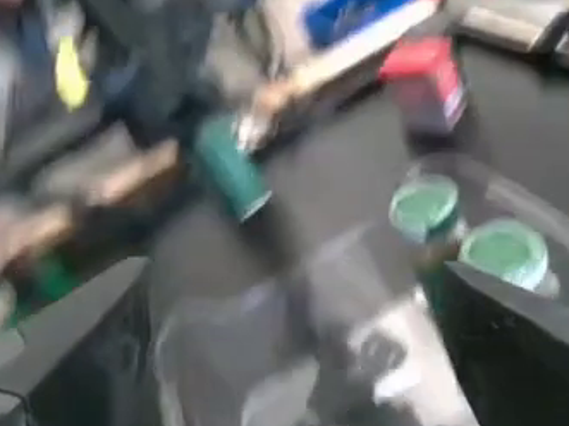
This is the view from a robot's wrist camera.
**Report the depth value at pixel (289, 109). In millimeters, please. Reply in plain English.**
Roughly 772 millimetres.

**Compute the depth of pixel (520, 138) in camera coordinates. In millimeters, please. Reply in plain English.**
Roughly 575 millimetres.

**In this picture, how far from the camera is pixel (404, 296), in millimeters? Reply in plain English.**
Depth: 468 millimetres.

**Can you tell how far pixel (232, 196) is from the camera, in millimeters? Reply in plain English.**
It's about 441 millimetres away.

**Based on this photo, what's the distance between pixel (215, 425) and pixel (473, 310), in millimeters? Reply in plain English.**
Straight line: 343 millimetres.

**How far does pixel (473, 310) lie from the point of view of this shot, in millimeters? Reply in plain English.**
93 millimetres.

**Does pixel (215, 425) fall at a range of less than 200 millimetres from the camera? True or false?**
false

